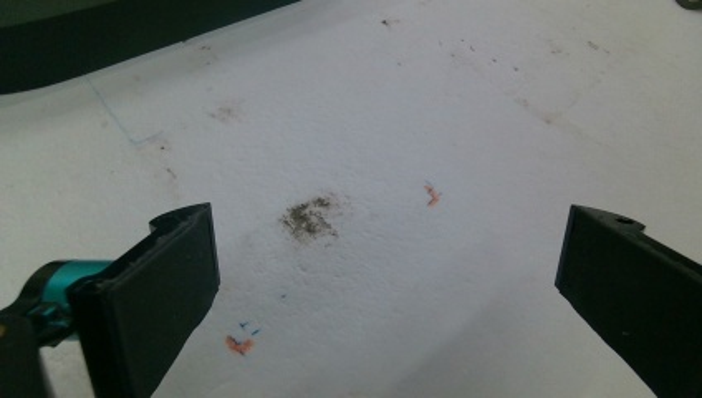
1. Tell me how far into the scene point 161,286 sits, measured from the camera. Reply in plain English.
Around 0.068 m.
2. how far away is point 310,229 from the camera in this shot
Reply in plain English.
About 0.148 m from the camera.
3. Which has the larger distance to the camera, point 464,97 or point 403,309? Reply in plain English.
That would be point 464,97.
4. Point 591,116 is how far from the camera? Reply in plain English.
Somewhere near 0.207 m.
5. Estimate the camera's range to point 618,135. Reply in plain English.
The camera is 0.201 m from point 618,135.
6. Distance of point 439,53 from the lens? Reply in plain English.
Approximately 0.226 m.
